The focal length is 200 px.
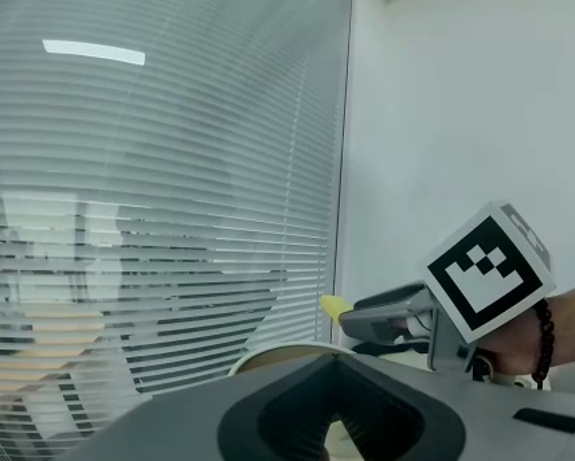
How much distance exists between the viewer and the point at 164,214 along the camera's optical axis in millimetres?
385

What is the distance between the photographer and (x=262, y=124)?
0.511 m

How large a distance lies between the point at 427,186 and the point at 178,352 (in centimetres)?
83.8

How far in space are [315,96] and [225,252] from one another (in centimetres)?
55.3

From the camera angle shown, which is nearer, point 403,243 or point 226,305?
point 226,305

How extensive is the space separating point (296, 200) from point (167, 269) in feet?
1.168

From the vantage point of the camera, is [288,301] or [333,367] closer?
[333,367]

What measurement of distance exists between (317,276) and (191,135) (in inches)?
19.73

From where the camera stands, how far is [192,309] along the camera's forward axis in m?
0.408

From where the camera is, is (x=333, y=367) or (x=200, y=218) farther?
(x=200, y=218)

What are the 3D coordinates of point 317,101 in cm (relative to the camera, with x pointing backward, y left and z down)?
(-61.9, -8.0, -42.7)

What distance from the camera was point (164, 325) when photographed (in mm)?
368

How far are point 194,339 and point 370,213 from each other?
636 millimetres

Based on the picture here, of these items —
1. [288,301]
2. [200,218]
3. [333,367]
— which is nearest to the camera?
[333,367]

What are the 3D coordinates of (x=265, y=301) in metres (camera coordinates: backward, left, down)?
(-0.518, 0.062, 0.183)

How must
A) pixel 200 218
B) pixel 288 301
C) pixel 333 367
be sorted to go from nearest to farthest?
pixel 333 367
pixel 200 218
pixel 288 301

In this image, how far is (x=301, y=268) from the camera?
589 mm

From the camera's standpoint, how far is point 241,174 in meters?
0.476

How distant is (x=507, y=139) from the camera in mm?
398

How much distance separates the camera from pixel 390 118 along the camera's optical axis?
65.8cm

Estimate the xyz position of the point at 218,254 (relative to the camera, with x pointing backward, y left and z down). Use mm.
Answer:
(-441, 149, 50)

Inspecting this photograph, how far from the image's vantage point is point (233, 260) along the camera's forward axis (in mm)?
465

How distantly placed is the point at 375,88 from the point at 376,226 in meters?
0.578
